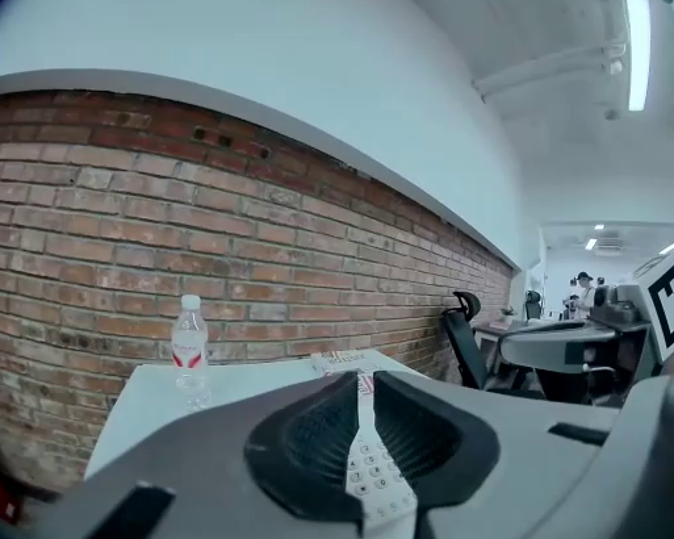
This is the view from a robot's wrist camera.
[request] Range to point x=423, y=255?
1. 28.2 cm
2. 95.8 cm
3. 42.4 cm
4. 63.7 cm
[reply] 2
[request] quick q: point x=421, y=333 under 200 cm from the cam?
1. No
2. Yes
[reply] 2
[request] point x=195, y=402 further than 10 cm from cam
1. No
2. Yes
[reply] 2
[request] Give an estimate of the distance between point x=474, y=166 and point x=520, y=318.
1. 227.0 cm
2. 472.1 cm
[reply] 1
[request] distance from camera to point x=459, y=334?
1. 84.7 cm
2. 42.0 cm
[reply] 1
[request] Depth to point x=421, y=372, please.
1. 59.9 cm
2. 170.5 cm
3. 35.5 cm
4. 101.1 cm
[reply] 4
